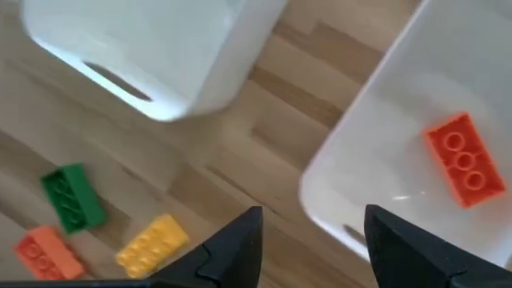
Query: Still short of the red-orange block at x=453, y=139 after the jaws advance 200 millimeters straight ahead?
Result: No.
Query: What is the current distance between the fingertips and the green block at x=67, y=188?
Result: 287 millimeters.
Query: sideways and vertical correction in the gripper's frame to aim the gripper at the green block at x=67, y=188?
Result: Left 226 millimeters, then down 65 millimeters.
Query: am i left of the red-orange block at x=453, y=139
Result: Yes.
